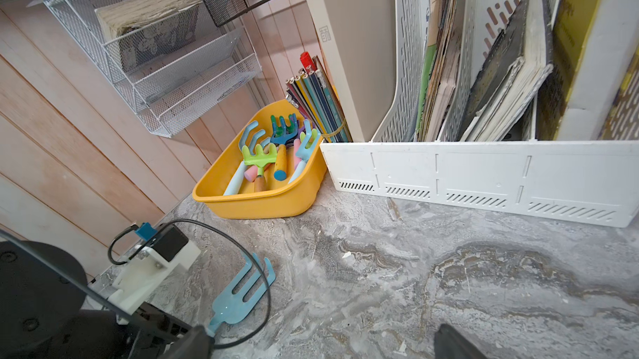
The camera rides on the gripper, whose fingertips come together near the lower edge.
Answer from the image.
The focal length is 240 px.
Query: Is the white slotted file organizer at (591, 182) leftward or rightward of the gripper?
Result: right
Query: Is the yellow storage box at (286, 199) leftward or rightward of the gripper?
Result: left
Query: Report the distance the yellow storage box lies ahead of the fingertips along the gripper's heading. Measure in inches.
Result: 10.7
Query: How far does the arm still need to advance before the fingertips are even with the white slotted file organizer at (591, 182), in inches?
Result: 5.5
